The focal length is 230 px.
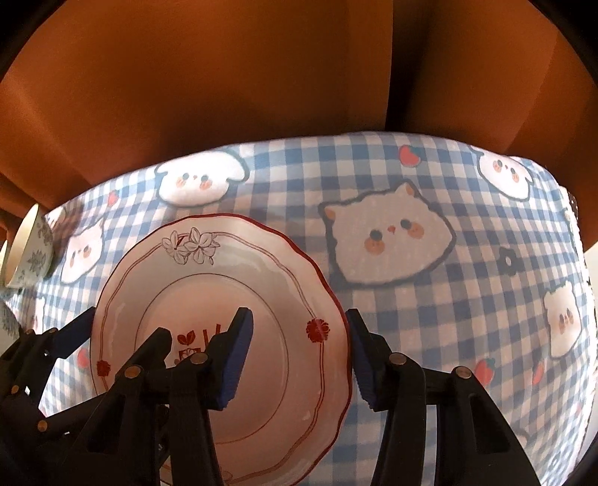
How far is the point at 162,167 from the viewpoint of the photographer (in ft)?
0.686

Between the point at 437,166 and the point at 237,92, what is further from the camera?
the point at 437,166

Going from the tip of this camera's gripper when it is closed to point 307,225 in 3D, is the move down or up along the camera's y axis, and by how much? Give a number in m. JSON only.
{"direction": "up", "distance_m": 0.060}

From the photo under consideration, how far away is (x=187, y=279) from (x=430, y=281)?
0.169 meters

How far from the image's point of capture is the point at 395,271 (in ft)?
0.488

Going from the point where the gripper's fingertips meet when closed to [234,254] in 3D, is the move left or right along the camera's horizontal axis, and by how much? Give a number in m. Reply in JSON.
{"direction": "left", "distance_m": 0.040}

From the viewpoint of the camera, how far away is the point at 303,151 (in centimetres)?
19.0

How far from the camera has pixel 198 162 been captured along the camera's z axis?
0.206 metres

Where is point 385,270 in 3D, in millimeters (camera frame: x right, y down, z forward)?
(61, 10, 150)

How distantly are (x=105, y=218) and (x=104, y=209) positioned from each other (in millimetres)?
19

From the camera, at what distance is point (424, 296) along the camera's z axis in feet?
0.456

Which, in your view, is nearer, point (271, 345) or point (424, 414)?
point (424, 414)

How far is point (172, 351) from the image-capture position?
129 mm

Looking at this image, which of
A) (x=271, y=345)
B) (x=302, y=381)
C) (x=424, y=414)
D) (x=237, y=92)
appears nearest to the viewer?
(x=424, y=414)

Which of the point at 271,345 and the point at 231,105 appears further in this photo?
the point at 231,105

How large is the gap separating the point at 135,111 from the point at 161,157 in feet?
0.234

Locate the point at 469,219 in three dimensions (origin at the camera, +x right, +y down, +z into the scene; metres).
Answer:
(0.151, -0.032, 0.160)

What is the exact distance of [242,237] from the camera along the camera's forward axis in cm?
13.8

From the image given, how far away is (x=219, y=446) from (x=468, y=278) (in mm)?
207

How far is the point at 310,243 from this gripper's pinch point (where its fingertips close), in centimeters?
5.8

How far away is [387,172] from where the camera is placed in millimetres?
182

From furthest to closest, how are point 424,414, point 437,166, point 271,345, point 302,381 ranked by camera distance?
point 437,166 > point 271,345 > point 302,381 > point 424,414

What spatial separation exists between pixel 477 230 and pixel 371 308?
12.3 centimetres

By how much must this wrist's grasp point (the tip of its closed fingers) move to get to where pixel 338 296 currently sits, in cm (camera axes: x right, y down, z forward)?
(2.6, -1.1, 1.7)

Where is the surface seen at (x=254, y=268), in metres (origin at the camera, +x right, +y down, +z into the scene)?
(-0.026, 0.008, 0.136)

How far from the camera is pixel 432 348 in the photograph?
4.86 inches

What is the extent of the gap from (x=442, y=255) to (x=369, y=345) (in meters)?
0.109
